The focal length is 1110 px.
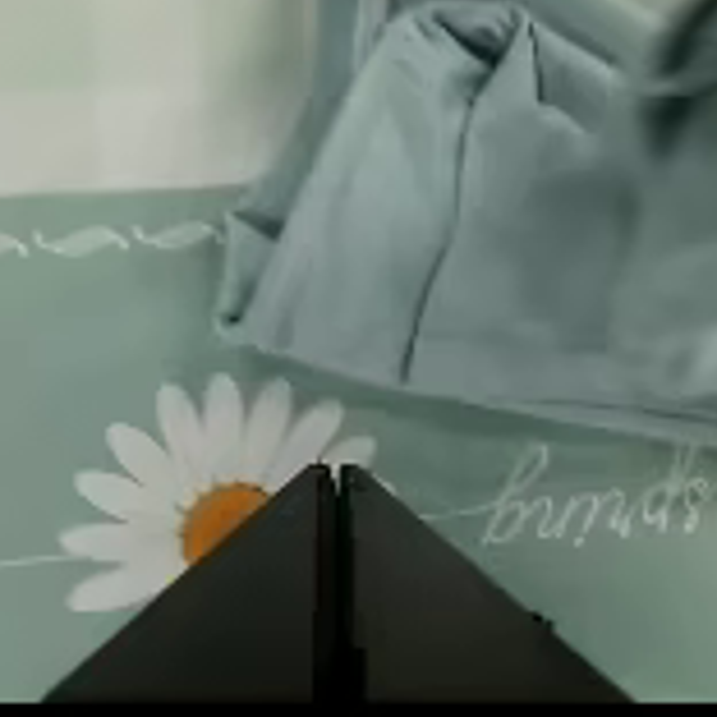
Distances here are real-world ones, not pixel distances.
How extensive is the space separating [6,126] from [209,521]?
0.157 metres

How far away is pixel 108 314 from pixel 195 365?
0.036 metres

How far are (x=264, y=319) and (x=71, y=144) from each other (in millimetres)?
93

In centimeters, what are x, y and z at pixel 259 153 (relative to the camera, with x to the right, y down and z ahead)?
(-3.6, -7.6, 40.6)

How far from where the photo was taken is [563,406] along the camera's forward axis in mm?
427

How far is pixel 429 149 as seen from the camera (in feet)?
1.368

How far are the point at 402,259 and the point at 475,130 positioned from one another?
0.185 ft

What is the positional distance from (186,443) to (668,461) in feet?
0.622

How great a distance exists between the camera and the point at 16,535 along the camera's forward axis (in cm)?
37.7

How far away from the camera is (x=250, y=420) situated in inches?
15.70

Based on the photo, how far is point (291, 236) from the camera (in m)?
0.407

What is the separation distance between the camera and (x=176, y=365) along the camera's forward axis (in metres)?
0.394

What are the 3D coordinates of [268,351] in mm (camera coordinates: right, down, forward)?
(-33, -3, 402)

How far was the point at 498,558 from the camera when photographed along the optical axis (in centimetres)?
41.8

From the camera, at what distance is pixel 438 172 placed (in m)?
0.418

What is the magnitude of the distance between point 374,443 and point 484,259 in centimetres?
8.1

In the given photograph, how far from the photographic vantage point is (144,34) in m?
0.399

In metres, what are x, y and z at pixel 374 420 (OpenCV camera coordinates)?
(0.006, 0.023, 0.410)
